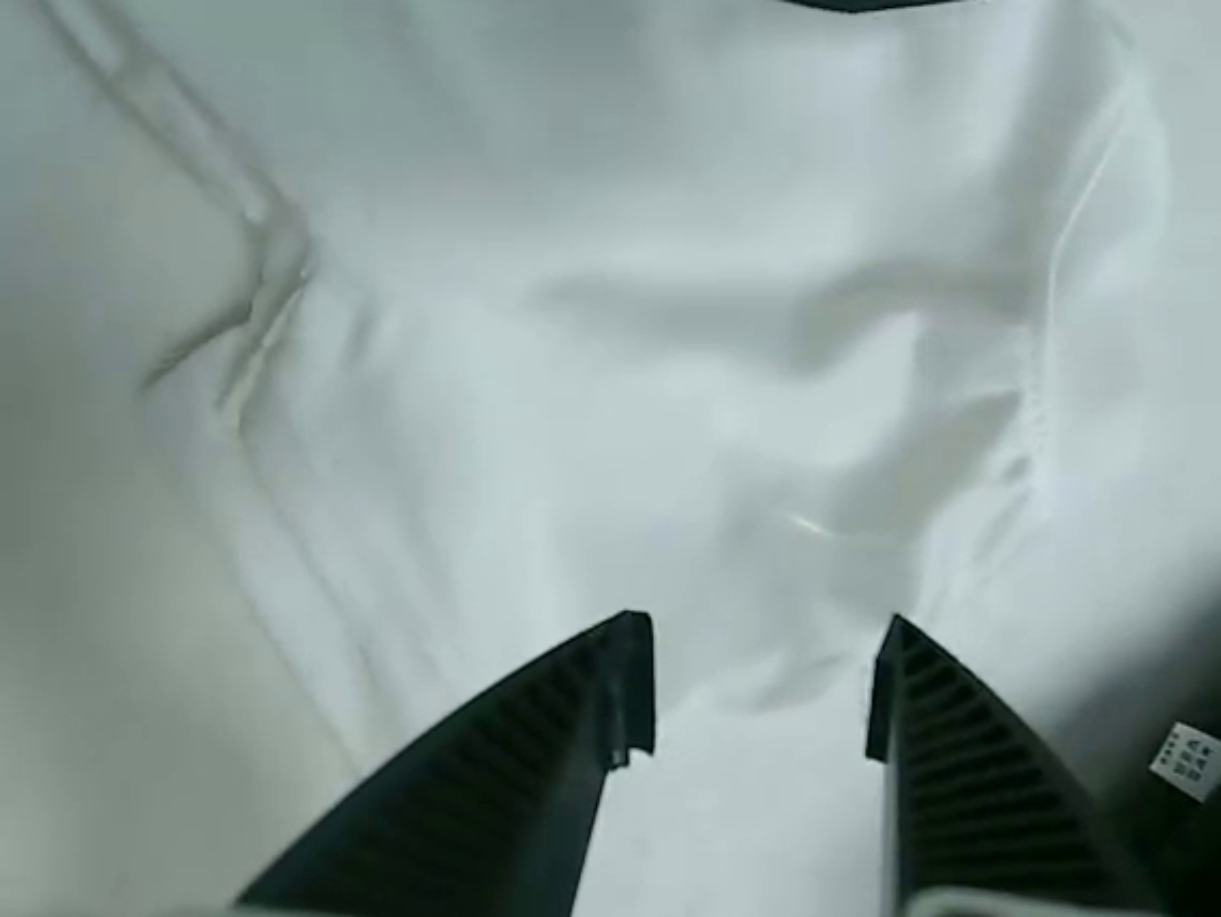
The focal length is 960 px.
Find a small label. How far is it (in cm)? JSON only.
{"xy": [1196, 755], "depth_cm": 22.6}
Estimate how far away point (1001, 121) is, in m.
0.198
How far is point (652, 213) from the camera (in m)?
0.191
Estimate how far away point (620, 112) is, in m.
0.185
